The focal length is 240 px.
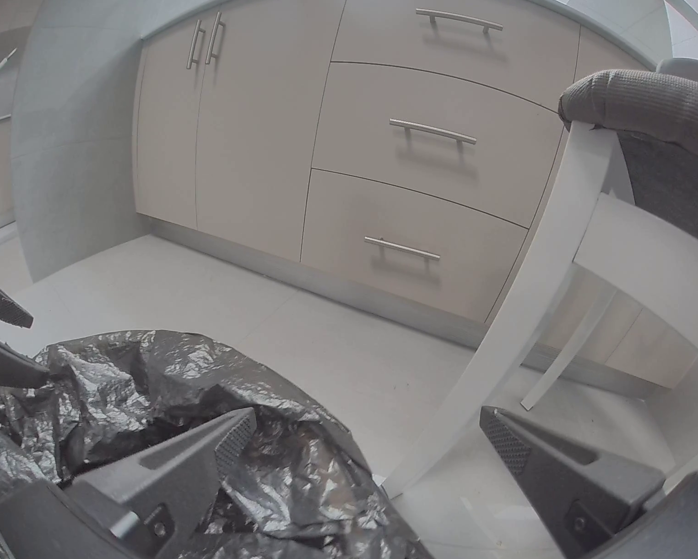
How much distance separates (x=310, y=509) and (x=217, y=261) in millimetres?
809

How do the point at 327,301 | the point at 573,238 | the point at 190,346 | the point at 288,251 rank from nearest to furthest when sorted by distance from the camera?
the point at 573,238 < the point at 190,346 < the point at 288,251 < the point at 327,301

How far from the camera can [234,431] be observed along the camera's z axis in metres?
0.071

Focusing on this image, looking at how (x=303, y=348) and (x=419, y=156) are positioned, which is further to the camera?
(x=303, y=348)

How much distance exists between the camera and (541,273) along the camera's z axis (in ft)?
0.352

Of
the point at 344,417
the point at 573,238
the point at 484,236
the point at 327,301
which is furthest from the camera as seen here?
the point at 327,301

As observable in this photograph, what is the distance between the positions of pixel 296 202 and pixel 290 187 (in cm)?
3.6

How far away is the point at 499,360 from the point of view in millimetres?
131

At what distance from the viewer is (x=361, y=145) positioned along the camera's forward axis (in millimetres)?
425

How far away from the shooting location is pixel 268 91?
43.3 centimetres

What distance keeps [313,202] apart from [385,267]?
0.693ft

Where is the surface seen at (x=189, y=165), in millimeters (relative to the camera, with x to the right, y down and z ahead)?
(-461, -330, 577)

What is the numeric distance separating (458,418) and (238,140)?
0.666 metres

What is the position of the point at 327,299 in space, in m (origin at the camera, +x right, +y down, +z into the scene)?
(-0.062, 0.055, 0.664)

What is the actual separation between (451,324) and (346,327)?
26.7cm

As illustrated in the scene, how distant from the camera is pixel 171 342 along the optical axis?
4.85 inches

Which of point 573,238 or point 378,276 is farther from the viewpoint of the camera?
point 378,276

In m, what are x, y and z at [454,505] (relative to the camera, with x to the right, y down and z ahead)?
(0.149, 0.326, 0.234)

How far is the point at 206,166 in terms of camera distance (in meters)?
0.560

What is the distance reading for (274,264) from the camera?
0.683 meters

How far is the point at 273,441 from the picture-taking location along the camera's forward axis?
9.2 centimetres

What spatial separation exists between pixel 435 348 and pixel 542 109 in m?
0.558
